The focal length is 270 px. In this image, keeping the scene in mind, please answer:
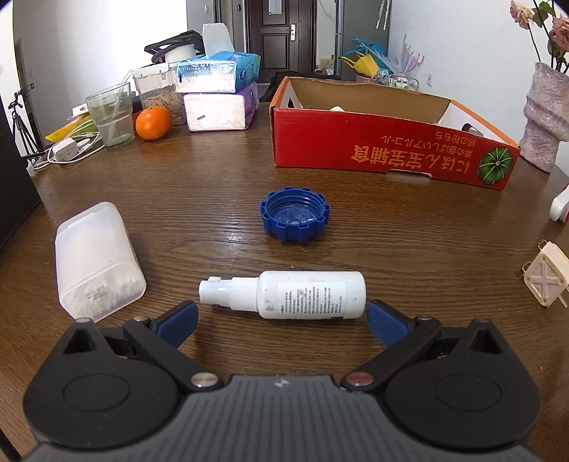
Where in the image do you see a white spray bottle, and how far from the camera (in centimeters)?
[285,294], 14.3 centimeters

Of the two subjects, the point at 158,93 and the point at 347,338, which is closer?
the point at 347,338

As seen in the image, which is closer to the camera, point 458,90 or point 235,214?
point 235,214

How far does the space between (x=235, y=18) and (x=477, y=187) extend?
439.2 centimetres

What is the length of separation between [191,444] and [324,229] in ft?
0.645

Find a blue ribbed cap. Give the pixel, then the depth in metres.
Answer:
(294, 215), 0.219 metres

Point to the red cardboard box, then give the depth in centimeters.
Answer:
(377, 149), 26.9 centimeters

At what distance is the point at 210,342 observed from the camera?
14.8 cm

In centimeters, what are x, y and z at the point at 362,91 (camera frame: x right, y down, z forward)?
(14.5, -26.4, 41.6)

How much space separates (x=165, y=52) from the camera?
35.6 cm

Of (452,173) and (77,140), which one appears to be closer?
(452,173)

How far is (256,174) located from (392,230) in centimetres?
15.7

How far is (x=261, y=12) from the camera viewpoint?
3208mm

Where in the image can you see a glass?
(110, 116)

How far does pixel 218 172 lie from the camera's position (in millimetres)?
295

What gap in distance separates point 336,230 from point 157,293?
0.495 ft

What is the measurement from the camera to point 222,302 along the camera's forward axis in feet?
0.502

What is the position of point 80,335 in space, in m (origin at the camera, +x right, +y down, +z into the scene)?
(-0.073, 0.035, 0.070)

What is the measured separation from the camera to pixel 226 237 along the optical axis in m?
0.216

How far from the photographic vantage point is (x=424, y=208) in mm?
244

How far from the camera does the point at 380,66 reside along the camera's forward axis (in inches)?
76.30

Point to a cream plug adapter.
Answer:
[546, 279]
